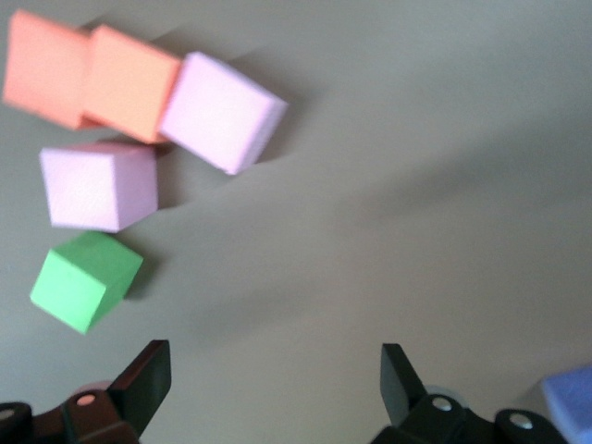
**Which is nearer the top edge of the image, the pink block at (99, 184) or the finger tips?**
The pink block at (99, 184).

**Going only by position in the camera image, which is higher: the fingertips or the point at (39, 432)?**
The fingertips.

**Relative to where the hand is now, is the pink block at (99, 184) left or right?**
Left.

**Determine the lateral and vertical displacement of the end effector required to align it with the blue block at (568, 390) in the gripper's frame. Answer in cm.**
Right by 25.9 centimetres; down by 10.4 centimetres.

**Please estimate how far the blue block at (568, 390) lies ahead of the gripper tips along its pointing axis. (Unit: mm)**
Approximately 156 millimetres.

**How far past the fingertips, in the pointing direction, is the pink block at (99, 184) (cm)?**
Approximately 11.7 centimetres.

